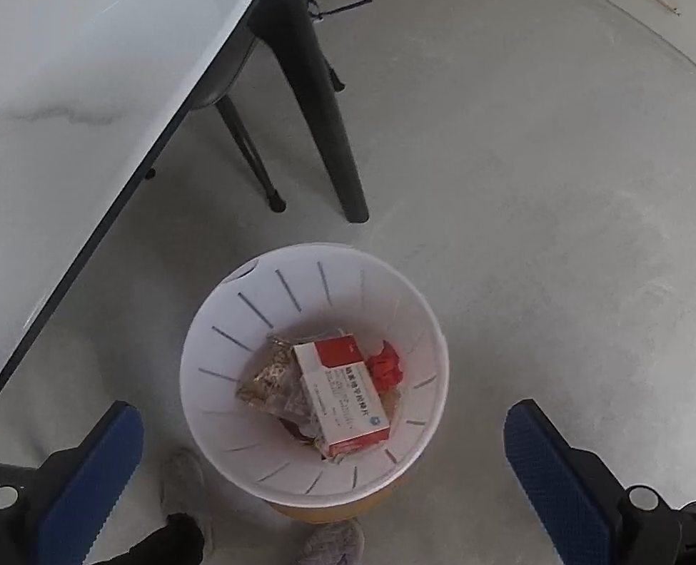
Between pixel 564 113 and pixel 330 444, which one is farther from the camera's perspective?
pixel 564 113

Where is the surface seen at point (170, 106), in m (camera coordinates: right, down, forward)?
(-0.104, -0.105, 0.231)

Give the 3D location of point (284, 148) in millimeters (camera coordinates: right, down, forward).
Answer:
(-166, -357, 1122)

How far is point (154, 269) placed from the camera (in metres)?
1.044

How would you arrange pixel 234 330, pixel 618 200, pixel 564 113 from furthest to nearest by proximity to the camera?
pixel 564 113 > pixel 618 200 > pixel 234 330

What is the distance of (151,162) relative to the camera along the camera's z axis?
0.771 ft

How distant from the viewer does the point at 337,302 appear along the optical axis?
1.727ft

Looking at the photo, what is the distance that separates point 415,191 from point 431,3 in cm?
78.9

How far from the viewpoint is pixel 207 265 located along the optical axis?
103.2 cm

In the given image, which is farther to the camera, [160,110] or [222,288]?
[222,288]

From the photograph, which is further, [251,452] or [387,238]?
[387,238]

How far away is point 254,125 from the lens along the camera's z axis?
115.8 cm

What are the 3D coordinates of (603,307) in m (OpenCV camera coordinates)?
(0.593, 0.057, 0.896)

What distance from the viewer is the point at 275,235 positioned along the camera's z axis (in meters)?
1.038

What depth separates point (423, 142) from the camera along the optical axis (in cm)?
108.4

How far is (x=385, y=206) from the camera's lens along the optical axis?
1031mm

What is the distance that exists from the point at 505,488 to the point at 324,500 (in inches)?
24.12

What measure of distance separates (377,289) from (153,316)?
0.741 metres

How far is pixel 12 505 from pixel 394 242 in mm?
967

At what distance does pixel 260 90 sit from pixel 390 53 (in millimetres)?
409

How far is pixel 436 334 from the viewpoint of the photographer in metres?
0.387

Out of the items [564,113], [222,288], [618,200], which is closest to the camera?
[222,288]

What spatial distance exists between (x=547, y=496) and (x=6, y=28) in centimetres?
60.3
